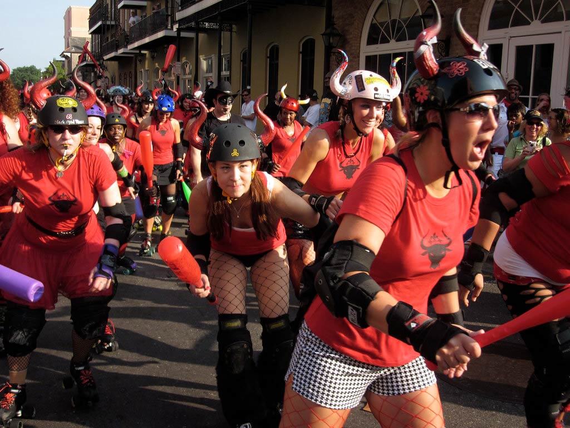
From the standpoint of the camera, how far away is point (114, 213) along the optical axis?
391 centimetres

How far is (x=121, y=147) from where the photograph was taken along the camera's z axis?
695 cm

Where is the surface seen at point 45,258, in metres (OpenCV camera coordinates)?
(-1.56, 0.29, 3.79)

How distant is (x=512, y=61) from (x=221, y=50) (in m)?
15.5

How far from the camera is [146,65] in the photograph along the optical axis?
41625 mm

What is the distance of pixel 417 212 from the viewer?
6.91 feet

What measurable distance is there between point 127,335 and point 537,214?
144 inches

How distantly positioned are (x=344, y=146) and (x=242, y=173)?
4.19ft

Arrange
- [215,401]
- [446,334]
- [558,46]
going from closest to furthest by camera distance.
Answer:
[446,334]
[215,401]
[558,46]

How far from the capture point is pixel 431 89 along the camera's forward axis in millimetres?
2102

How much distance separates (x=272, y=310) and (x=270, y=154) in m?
5.99

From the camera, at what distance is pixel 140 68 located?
43906mm

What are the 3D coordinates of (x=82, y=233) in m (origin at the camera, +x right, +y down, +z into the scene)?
(-1.37, 0.13, 3.93)

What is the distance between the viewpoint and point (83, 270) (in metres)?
3.82

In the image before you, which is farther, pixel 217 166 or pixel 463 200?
pixel 217 166

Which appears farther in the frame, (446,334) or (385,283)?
(385,283)

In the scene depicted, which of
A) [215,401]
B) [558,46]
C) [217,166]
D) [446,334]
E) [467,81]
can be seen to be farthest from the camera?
[558,46]

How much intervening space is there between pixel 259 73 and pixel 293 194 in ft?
60.0

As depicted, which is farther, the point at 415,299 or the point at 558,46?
the point at 558,46

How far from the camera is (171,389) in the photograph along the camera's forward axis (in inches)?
165

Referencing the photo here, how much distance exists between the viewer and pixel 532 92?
34.8ft

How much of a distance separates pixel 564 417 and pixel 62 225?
11.6ft

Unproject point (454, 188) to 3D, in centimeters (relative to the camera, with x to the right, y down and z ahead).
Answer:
(66, -10, 226)
